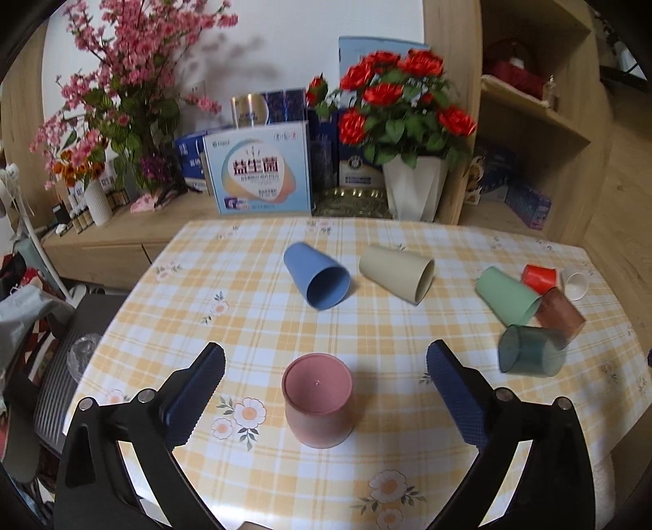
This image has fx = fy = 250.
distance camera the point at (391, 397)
Roughly 25.3 cm
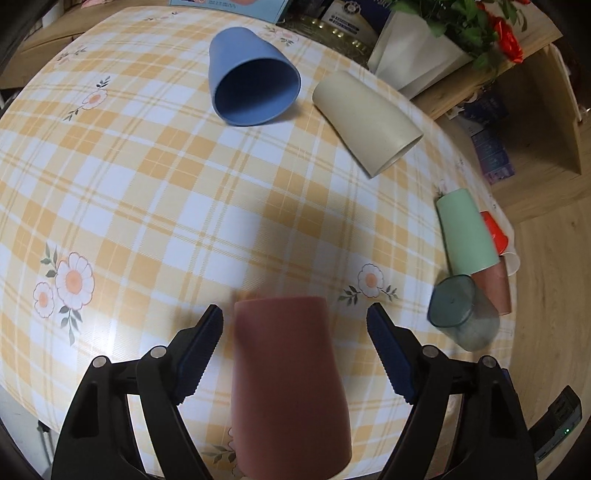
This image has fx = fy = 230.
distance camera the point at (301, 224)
Roughly 17.5 cm
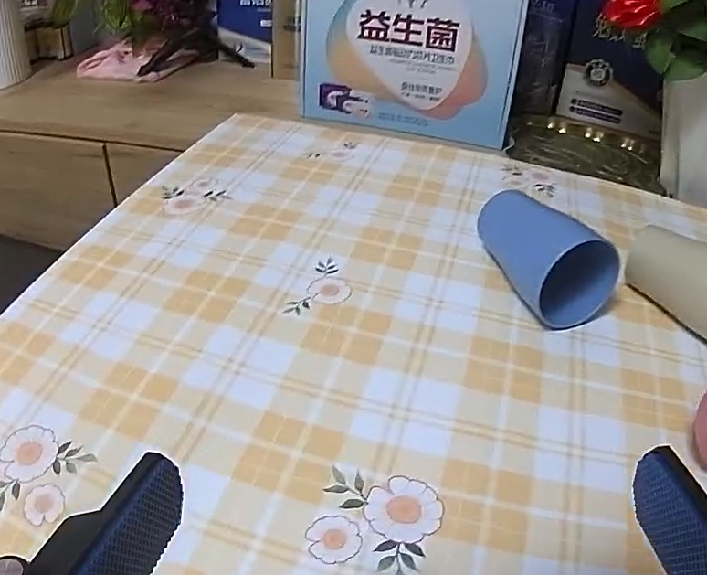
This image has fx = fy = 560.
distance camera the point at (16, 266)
Roughly 67.4 cm
